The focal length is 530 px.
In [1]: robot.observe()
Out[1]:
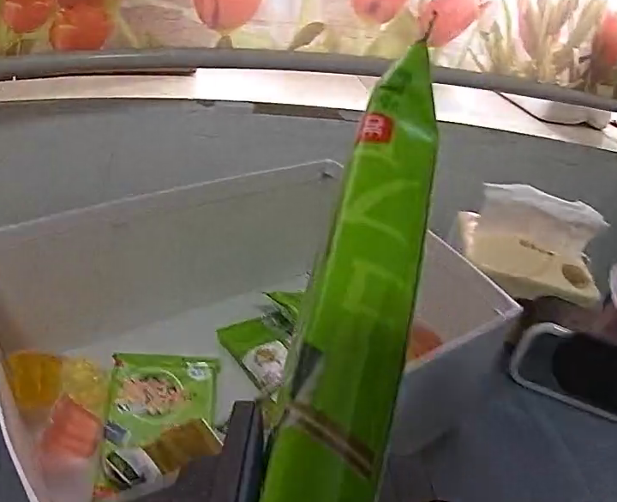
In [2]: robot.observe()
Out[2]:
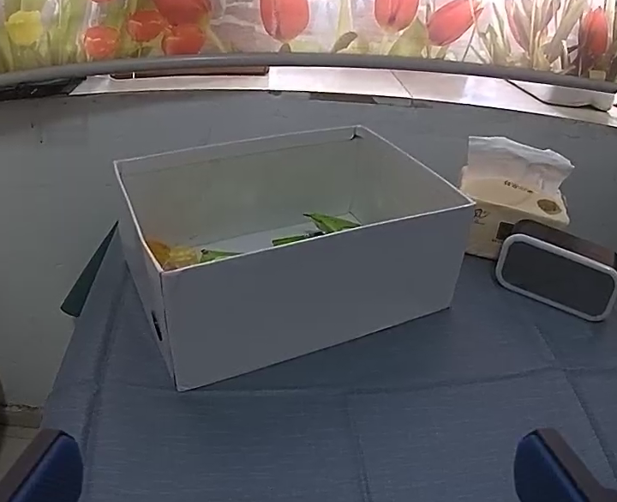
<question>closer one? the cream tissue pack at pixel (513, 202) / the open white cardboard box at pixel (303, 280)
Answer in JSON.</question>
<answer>{"answer": "open white cardboard box"}</answer>
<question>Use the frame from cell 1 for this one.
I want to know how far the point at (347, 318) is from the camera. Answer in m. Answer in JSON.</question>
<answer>{"answer_m": 0.068}</answer>
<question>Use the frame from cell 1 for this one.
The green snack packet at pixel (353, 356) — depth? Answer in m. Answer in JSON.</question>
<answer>{"answer_m": 0.065}</answer>
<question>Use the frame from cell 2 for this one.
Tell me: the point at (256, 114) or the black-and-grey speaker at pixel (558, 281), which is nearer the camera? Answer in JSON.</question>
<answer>{"answer": "black-and-grey speaker at pixel (558, 281)"}</answer>
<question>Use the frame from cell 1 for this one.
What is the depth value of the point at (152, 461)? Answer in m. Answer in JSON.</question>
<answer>{"answer_m": 0.281}</answer>
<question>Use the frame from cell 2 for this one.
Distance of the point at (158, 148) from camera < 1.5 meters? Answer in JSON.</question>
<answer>{"answer": true}</answer>
